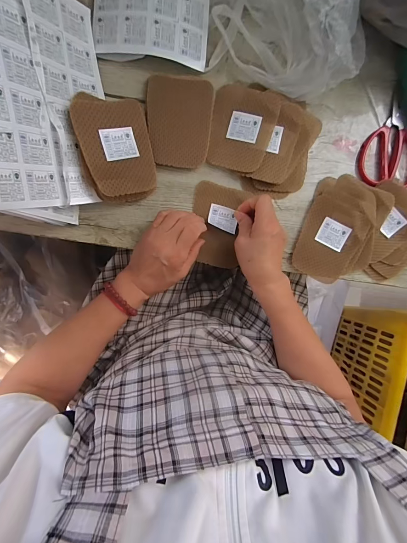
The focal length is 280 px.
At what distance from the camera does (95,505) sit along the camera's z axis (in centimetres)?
17.2

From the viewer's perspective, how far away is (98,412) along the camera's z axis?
227mm

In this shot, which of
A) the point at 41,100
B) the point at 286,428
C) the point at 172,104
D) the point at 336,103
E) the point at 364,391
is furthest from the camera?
the point at 364,391

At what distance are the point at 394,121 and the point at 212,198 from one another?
0.336 meters

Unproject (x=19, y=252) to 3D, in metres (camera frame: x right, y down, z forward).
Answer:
(-0.436, -0.045, 0.659)

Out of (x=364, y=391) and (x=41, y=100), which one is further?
(x=364, y=391)

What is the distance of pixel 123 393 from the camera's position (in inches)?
10.14

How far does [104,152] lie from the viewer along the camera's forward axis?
14.62 inches

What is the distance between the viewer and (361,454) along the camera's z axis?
9.05 inches

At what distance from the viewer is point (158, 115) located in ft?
1.324

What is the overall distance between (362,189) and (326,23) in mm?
231

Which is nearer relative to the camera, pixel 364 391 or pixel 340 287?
pixel 364 391

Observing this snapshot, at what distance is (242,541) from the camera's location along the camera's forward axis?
0.569 feet

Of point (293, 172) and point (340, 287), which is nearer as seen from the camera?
point (293, 172)

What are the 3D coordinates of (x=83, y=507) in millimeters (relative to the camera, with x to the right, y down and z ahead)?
(-74, 146, 171)

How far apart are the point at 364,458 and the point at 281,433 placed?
0.224 ft

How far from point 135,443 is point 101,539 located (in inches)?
2.27

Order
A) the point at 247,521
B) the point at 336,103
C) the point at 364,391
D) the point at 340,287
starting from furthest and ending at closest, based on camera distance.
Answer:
the point at 340,287
the point at 364,391
the point at 336,103
the point at 247,521

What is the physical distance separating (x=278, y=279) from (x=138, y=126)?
0.964 ft

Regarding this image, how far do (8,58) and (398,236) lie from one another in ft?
1.891

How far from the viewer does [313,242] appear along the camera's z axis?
0.445 metres

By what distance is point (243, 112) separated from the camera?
0.421 m

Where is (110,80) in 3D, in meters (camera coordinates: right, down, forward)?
(-0.135, -0.279, 0.405)
